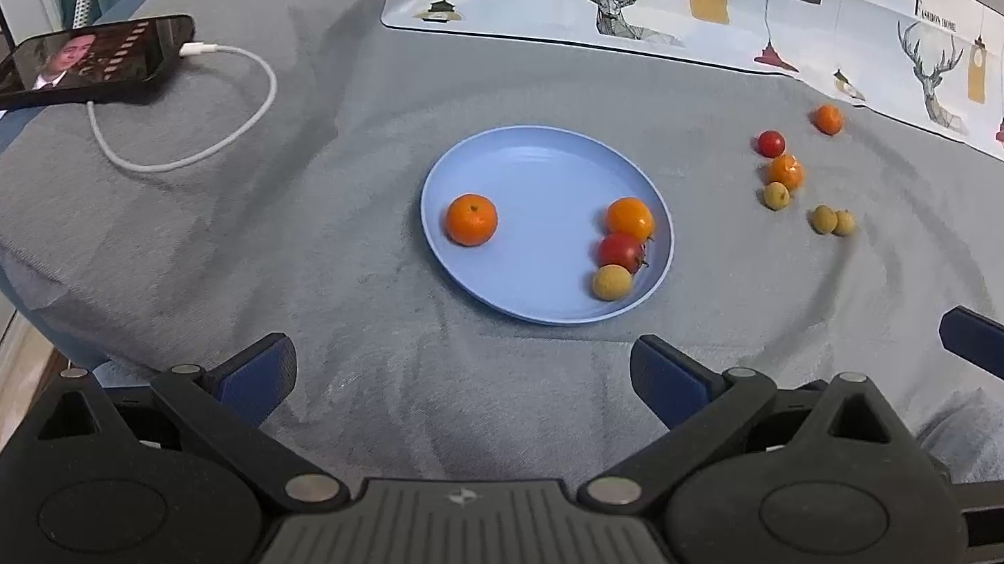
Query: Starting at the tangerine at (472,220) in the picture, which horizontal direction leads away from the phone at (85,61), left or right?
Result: right
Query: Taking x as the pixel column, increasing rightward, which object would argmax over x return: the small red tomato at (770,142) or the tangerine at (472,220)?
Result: the small red tomato
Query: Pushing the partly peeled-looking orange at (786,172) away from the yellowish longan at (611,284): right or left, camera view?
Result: right
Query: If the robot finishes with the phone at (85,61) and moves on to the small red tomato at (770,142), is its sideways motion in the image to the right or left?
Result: right
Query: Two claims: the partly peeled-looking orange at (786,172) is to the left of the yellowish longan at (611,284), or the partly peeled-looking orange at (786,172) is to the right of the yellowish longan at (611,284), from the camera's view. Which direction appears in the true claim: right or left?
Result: right
